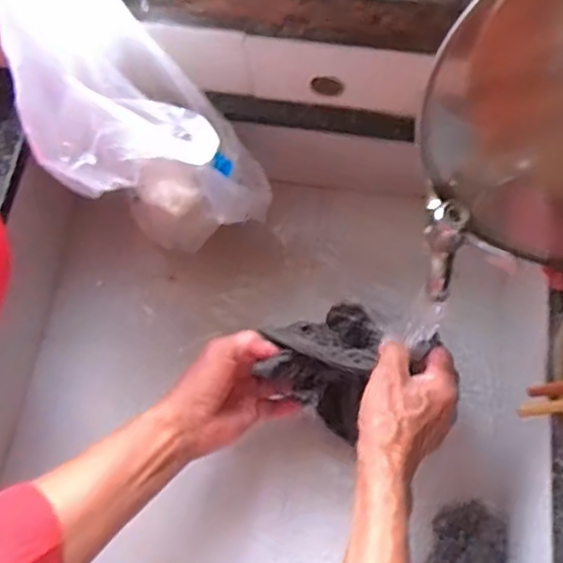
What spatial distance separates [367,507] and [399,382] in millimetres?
91

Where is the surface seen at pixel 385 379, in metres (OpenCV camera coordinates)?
(0.080, 0.071, 0.488)

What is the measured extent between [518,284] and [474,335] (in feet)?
0.226

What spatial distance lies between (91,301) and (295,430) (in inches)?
9.99

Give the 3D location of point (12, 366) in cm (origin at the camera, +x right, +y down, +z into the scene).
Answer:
(-26.2, 7.8, 64.2)

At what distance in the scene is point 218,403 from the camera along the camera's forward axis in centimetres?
50.8

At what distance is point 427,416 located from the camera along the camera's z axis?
47.6 centimetres

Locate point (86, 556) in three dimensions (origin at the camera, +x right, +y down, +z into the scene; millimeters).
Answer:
(-121, 169, 430)

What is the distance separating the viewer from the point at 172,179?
0.476m

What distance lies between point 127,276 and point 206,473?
224 millimetres

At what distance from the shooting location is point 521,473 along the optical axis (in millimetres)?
591

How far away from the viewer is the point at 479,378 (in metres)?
0.642

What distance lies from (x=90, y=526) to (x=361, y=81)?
40.4 cm

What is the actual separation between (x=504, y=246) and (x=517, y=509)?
0.780 feet

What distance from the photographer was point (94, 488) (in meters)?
0.436

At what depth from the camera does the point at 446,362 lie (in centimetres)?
51.4

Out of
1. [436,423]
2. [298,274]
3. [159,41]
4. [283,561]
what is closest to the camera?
[159,41]

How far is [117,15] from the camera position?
38.1 centimetres

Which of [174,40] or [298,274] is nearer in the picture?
[174,40]

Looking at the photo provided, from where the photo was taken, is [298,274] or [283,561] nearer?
[283,561]

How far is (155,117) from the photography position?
413 millimetres

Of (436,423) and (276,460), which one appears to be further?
(276,460)

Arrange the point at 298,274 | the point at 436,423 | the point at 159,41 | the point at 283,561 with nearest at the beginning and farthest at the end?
the point at 159,41 < the point at 436,423 < the point at 283,561 < the point at 298,274
